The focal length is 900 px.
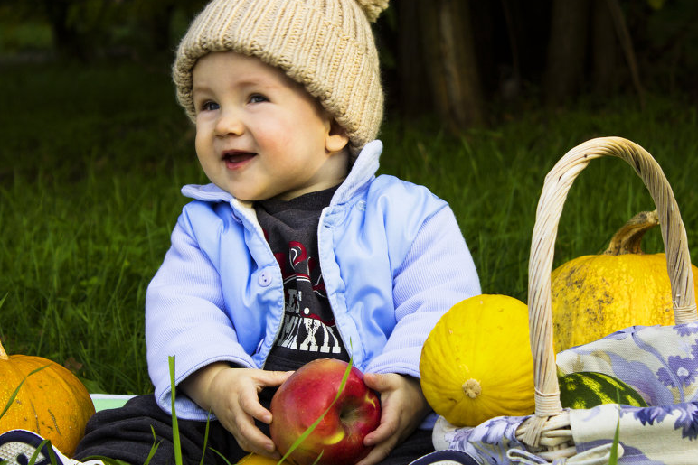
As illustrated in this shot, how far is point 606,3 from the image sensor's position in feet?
24.5

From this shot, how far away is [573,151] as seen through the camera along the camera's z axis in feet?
6.59

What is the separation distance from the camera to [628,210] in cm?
417

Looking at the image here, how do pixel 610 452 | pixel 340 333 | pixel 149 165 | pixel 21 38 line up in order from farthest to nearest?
pixel 21 38, pixel 149 165, pixel 340 333, pixel 610 452

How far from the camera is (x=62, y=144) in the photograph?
27.7ft

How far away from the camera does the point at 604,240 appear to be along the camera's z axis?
393 centimetres

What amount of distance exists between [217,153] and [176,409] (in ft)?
2.39

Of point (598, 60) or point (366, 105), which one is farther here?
point (598, 60)

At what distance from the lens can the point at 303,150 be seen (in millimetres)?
2596

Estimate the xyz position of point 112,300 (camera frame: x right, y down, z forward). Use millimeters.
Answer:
(-910, 261, 3468)

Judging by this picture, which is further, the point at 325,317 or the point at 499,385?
the point at 325,317

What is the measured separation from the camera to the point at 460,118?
666 centimetres

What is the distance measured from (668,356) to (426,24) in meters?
4.71

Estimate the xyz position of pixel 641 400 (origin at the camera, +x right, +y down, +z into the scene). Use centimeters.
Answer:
(70, 40, 218)

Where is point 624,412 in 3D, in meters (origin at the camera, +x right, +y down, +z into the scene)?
(0.53, 0.35, 1.75)

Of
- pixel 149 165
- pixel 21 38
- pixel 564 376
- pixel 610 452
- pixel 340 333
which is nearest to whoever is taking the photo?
pixel 610 452

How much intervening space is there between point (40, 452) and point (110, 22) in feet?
25.4

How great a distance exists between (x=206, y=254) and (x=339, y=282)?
0.44m

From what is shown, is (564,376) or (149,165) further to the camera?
(149,165)

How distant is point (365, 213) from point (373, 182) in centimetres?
13

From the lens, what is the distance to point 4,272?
376 cm

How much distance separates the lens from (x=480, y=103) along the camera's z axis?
270 inches

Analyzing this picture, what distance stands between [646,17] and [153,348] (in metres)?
6.60
